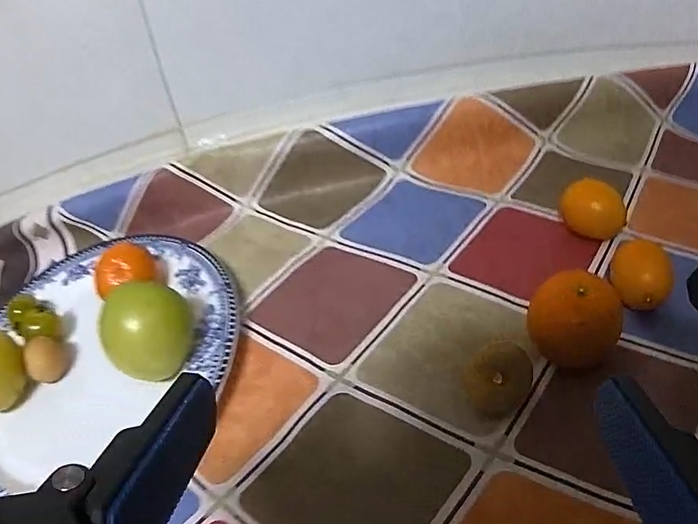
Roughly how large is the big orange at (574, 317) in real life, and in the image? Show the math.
Actual span ≈ 4.0 cm
Endpoints: (574, 270), (574, 368)
Span in the image = 368 - 270 = 98 px
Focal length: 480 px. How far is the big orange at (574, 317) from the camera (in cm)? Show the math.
Distance from the camera = focal length × actual span / span in the image = 480 × 4.0 / 98 = 19.6 cm
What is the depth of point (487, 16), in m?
0.316
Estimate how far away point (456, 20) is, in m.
0.314
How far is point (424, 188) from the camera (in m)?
0.318
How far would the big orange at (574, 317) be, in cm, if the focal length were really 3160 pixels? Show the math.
Distance from the camera = focal length × actual span / span in the image = 3160 × 4.0 / 98 = 129.0 cm
